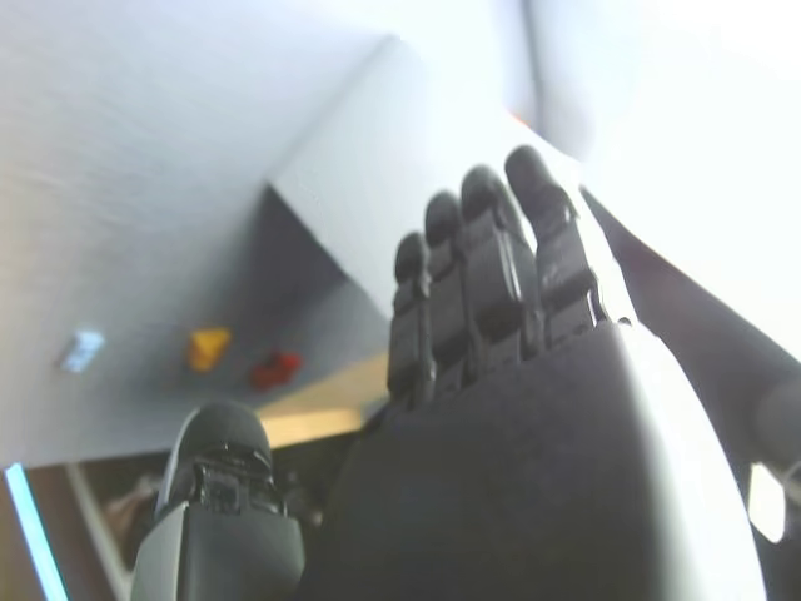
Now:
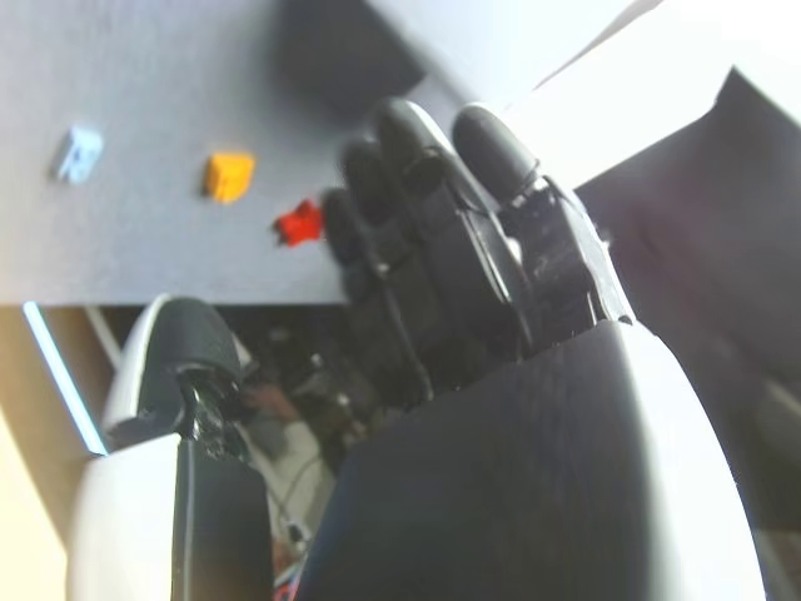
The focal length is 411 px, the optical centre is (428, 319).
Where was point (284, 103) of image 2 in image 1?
[256, 289]
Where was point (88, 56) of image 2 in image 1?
[97, 286]
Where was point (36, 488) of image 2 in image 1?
out of view
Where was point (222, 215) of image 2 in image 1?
[201, 378]
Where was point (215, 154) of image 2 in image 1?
[196, 332]
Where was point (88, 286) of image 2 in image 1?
[77, 447]
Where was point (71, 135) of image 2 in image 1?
[77, 337]
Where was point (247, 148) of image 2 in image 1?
[225, 324]
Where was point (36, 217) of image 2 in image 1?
[40, 399]
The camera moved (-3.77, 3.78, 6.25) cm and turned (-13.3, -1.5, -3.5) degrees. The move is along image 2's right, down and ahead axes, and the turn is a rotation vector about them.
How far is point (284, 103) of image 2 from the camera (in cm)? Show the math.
Match in image 1: (256, 289)
Lens distortion: small
With the camera's turn undone = (256, 289) rotated by (13.3, 1.5, 3.5) degrees = (266, 180)
Parallax in y = 180 − 103 = 77 px
Pixels from centre = 180 − 319 = -139 px
Depth = (focal length × move down − pixels from centre × move ahead) / parallax = (411 × 3.78 − (-139) × 6.25) / 77 = (1553.58 − (-868.75)) / 77 = 2422.33 / 77 = 31.5 cm
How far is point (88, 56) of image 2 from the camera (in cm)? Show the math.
Match in image 1: (97, 286)
Lens distortion: too large to triangulate
Depth by eye ≈ 21.5 cm
